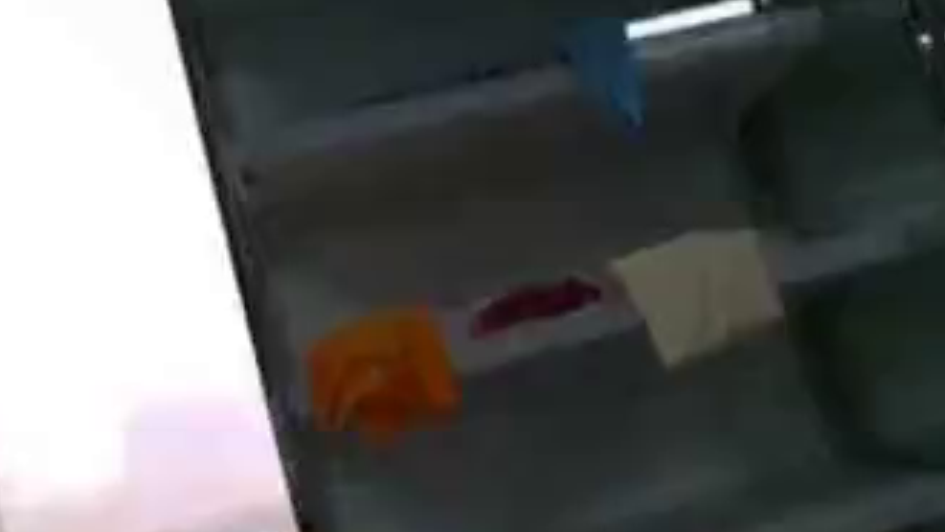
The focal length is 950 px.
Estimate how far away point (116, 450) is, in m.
1.729
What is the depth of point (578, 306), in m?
1.331
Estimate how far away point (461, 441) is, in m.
1.566
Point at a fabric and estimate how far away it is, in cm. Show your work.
Position in the image: (699, 286)
Opposite edges: (678, 240), (722, 343)
Span in the image = sqrt((722 - 678)**2 + (343 - 240)**2) = 112 px
Real span ~ 14.9 cm
Depth = focal length * real span / span in the image = 950 * 14.9 / 112 = 126.4 cm
